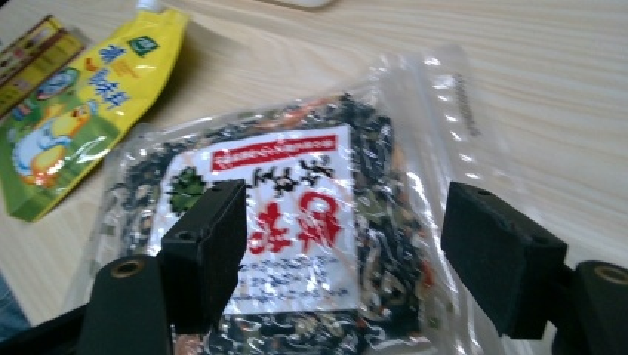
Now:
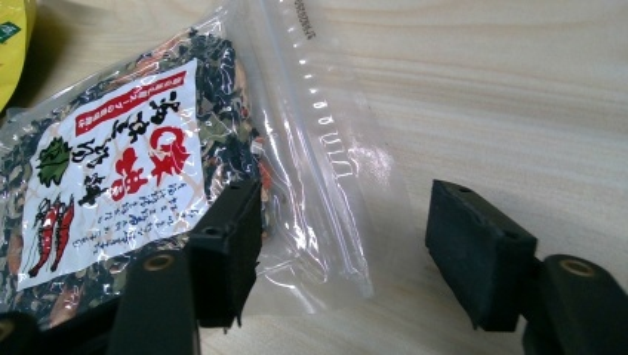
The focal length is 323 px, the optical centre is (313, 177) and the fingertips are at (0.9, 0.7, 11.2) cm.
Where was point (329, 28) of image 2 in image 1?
[494, 129]
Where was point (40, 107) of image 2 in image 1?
[174, 130]
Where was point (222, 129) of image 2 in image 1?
[377, 209]
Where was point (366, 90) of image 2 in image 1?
[538, 206]
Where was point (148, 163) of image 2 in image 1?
[294, 225]
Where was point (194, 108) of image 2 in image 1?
[349, 180]
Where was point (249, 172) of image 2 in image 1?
[406, 263]
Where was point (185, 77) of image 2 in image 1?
[337, 142]
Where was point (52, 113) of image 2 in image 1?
[186, 140]
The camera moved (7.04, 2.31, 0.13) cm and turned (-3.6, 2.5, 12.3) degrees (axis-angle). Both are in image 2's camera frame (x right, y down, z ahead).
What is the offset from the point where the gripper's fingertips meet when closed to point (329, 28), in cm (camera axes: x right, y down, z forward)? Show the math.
Match in image 1: (494, 129)
Lens distortion: small
Without the rotation = (494, 129) rotated by (3.6, -2.5, -12.3) degrees = (462, 74)
Shift in x = 462 − 329 = 133 px
Pixels from centre = 462 − 313 = 149 px
Depth = (focal length × move right − pixels from centre × move ahead) ÷ shift = (323 × 7.04 − 149 × 0.13) ÷ 133 = (2273.92 − 19.37) ÷ 133 = 2254.55 ÷ 133 = 17.0 cm
Right of the camera = (x − centre x) × depth ÷ focal length = (329 − 313) × 17.0 ÷ 323 = 0.8 cm
Down from the camera = (y − centre y) × depth ÷ focal length = (28 − 177) × 17.0 ÷ 323 = -7.8 cm
Offset = (right, down, depth) − fingertips = (0.8, -7.8, 17.0) − (0.9, 0.7, 11.2) = (-0.1, -8.5, 5.8) cm
Would closing now pinch that exact spot? no
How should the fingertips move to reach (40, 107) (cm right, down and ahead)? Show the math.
Match in image 1: (174, 130)
Lens distortion: small
Without the rotation = (174, 130) rotated by (3.6, -2.5, -12.3) degrees = (147, 141)
Shift in x = 147 − 40 = 107 px
Pixels from centre = 147 − 313 = -166 px
Depth = (focal length × move right − pixels from centre × move ahead) ÷ shift = (323 × 7.04 − (-166) × 0.13) ÷ 107 = (2273.92 − (-21.58)) ÷ 107 = 2295.5 ÷ 107 = 21.5 cm
Right of the camera ≈ -18.4 cm
Down from the camera ≈ -4.7 cm
Offset = (right, down, depth) − fingertips = (-18.4, -4.7, 21.5) − (0.9, 0.7, 11.2) = (-19.3, -5.4, 10.3) cm
Would closing now pinch that exact spot? no
